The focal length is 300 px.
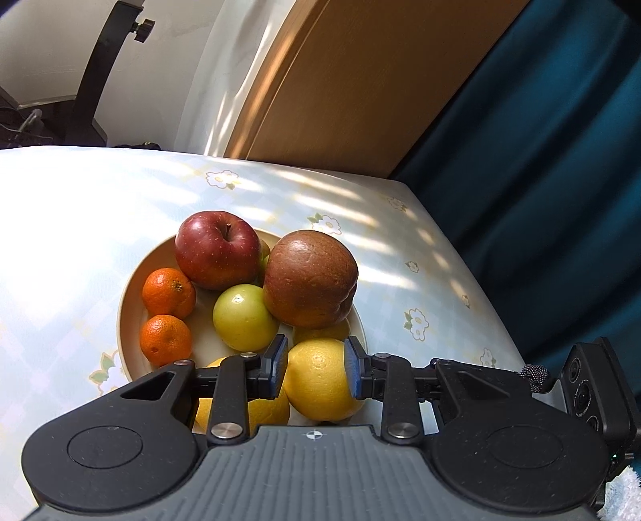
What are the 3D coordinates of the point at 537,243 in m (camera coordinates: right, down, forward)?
(0.419, -0.053, 0.451)

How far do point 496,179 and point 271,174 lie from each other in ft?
1.389

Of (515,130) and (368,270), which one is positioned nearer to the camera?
(368,270)

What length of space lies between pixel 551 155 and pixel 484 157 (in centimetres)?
14.2

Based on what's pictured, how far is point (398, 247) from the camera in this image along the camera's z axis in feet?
1.386

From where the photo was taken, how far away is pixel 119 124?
73.8 centimetres

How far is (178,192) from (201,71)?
64.5 cm

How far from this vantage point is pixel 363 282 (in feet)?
1.111

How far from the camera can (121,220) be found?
23.2 cm

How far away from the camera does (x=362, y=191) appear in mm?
477

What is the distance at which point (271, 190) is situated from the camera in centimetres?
36.1

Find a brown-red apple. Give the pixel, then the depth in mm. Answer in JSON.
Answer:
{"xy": [311, 279], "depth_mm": 170}

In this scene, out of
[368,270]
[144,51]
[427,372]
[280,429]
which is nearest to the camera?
[280,429]

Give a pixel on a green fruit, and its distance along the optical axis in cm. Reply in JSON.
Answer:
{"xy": [242, 317], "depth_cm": 18.8}

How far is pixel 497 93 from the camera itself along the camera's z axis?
415mm

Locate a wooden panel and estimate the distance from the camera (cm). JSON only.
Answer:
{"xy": [361, 80], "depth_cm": 36.4}

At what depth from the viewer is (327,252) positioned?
0.579 ft

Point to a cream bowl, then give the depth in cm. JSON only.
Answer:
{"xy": [128, 305], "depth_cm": 17.3}

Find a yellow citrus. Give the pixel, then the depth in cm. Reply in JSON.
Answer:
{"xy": [321, 381], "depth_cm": 16.5}

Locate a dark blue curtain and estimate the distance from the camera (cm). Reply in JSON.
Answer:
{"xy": [541, 160], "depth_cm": 40.7}

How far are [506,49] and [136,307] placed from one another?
0.663 m

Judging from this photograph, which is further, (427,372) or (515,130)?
(515,130)

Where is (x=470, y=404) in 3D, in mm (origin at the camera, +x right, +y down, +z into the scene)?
(41, 36, 66)
